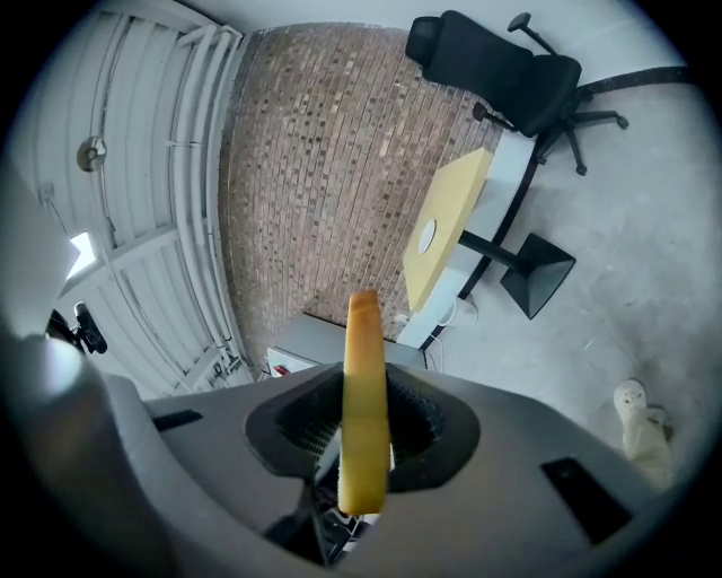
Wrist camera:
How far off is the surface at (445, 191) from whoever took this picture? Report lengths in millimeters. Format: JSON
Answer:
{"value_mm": 655}
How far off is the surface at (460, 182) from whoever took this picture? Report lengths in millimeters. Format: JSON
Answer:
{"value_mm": 509}
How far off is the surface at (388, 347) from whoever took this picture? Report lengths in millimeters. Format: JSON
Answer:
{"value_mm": 1830}
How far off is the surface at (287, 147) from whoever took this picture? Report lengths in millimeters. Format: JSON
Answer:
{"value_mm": 1082}
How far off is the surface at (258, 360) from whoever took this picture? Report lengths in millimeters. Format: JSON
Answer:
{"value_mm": 2937}
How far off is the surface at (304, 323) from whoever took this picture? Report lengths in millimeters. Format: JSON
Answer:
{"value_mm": 1782}
